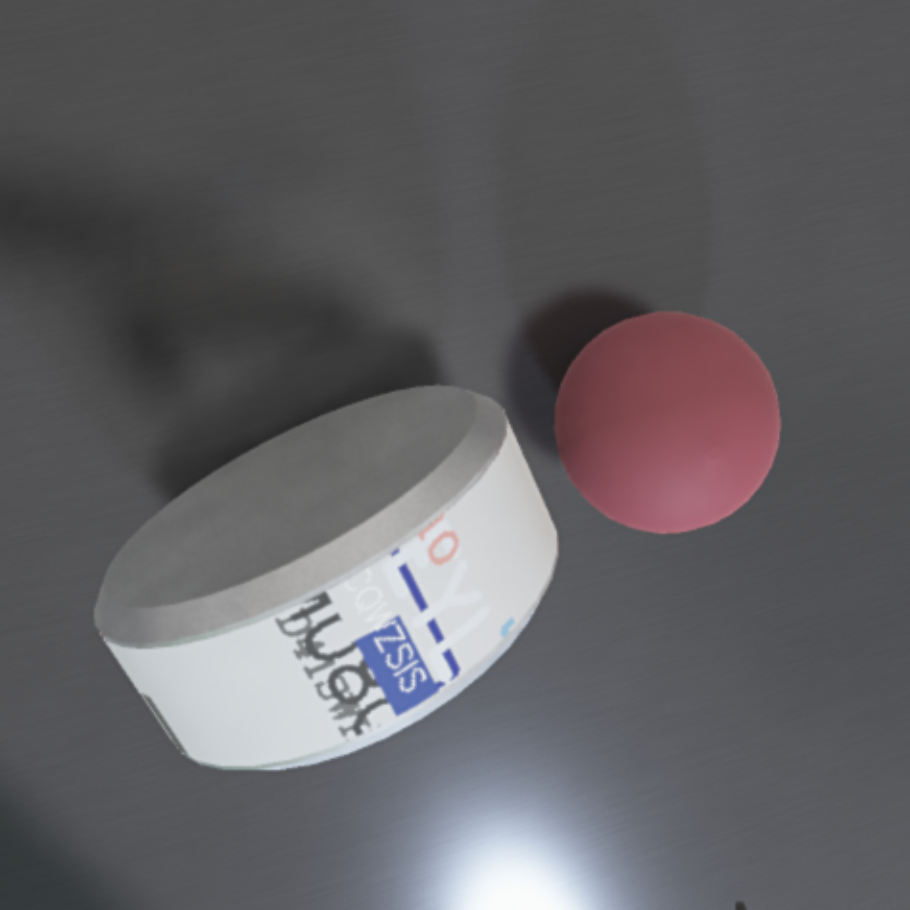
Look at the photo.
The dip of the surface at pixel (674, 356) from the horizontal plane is 50°.
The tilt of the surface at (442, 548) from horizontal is 30°.
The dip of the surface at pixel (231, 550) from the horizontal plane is 90°.
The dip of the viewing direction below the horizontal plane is 70°.
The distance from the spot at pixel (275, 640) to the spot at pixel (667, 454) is 9 cm.
